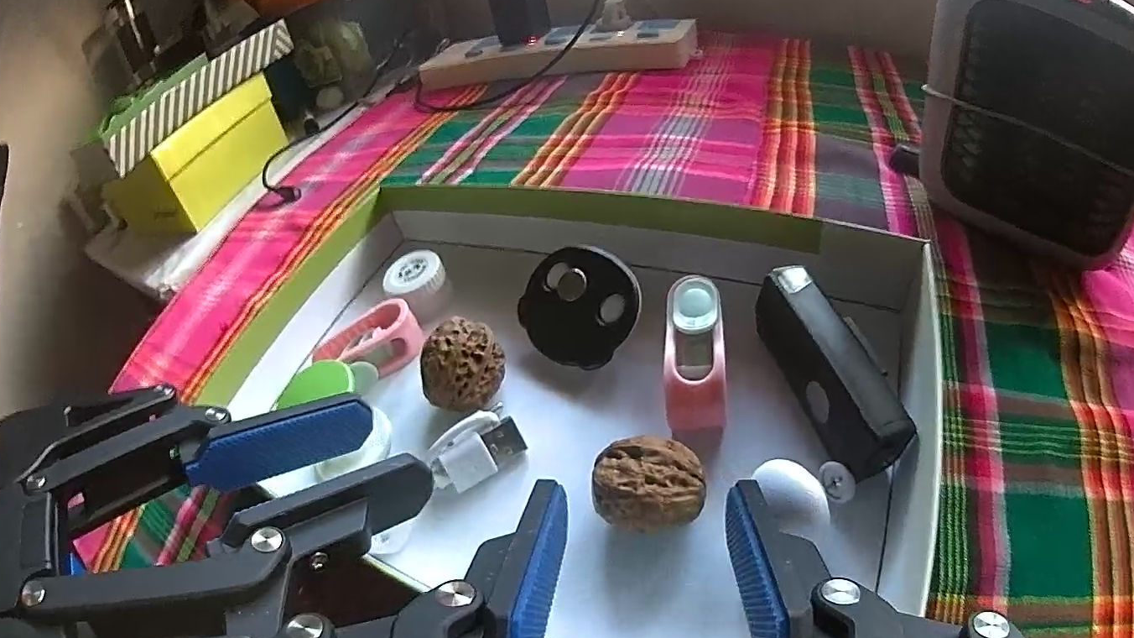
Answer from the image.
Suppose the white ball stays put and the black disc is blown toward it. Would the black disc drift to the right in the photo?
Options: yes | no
yes
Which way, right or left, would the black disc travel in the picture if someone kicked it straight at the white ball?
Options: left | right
right
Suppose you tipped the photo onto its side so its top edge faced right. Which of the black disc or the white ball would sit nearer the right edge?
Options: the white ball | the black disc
the black disc
